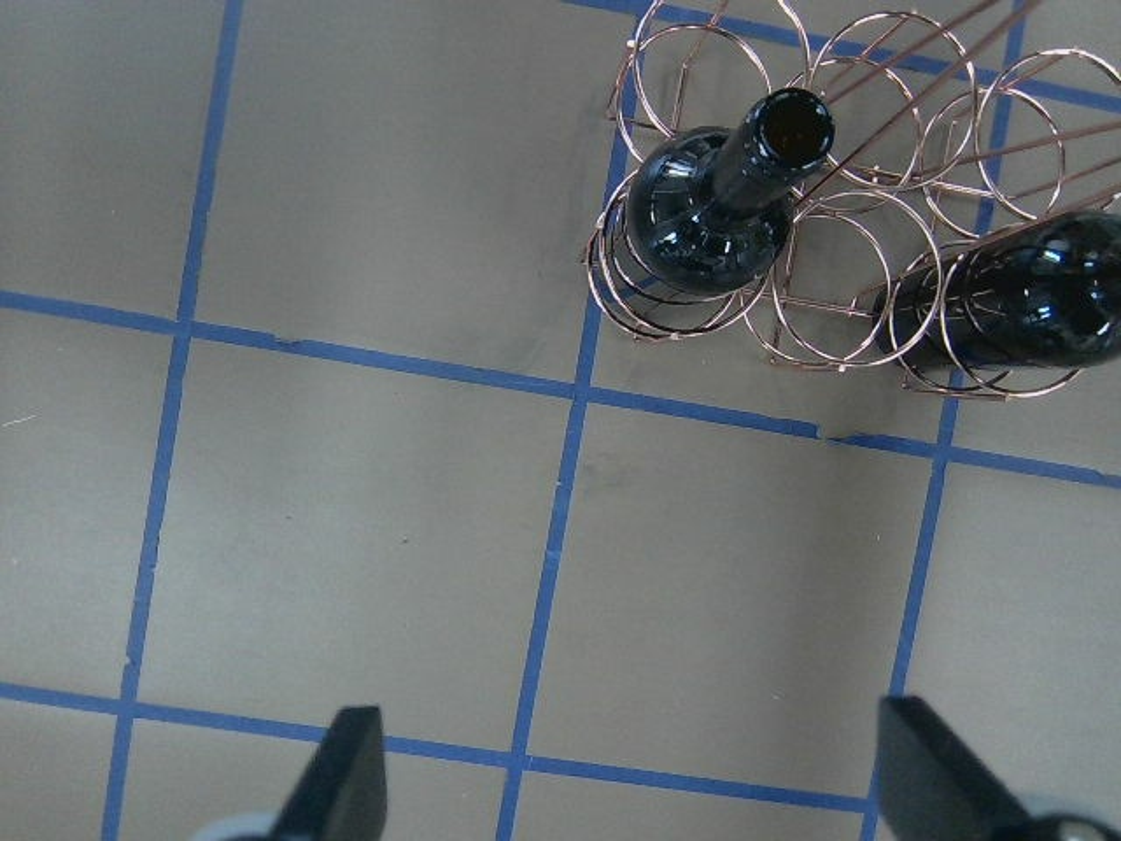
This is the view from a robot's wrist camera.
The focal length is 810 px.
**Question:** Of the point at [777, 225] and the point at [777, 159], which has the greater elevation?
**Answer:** point at [777, 159]

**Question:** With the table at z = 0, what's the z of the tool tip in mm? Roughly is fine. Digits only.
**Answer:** 352

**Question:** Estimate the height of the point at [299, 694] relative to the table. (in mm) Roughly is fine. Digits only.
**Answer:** 0

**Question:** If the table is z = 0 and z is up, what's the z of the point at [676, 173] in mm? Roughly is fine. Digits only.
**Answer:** 180

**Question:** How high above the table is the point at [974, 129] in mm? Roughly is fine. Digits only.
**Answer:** 21

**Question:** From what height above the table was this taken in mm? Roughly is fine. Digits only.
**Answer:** 507

